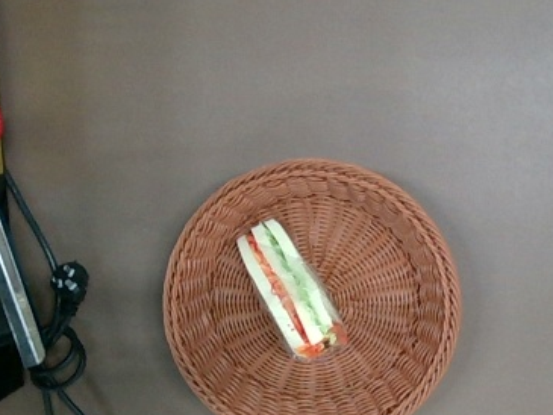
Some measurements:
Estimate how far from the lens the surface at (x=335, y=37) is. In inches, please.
24.0 in
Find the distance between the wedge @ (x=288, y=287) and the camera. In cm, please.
53.4 cm
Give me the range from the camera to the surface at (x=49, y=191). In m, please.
0.662 m
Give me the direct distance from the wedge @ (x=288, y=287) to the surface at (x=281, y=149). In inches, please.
6.3 in
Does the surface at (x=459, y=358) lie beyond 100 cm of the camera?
no
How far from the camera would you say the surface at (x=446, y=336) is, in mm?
563 mm
